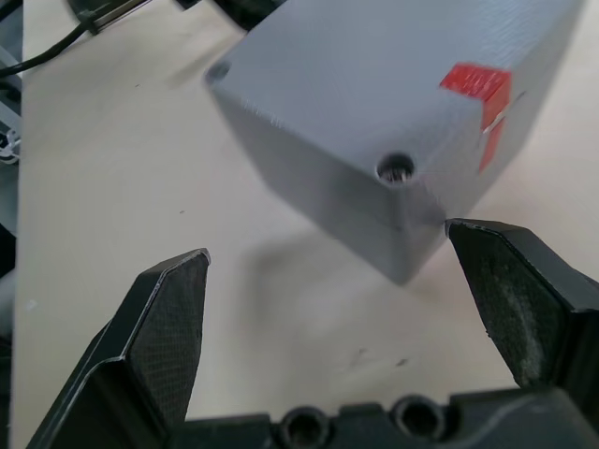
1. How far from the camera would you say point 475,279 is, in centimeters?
9.0
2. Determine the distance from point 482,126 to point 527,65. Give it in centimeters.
1.8
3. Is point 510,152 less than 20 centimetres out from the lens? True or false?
True
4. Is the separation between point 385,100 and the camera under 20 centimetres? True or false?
True
